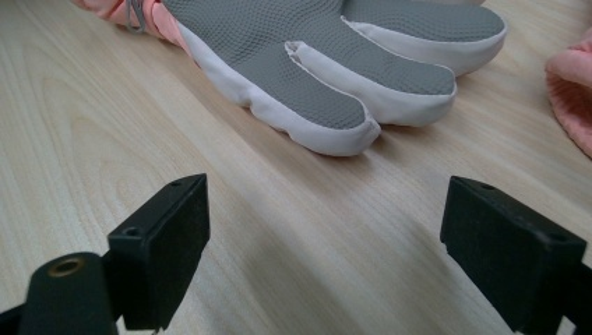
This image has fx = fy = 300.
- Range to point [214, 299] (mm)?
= 111
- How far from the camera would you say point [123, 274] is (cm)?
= 6.1
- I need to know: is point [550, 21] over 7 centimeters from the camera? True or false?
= True.
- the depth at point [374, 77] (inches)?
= 4.5
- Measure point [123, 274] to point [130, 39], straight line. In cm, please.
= 17.0
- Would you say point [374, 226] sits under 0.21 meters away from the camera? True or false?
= True.
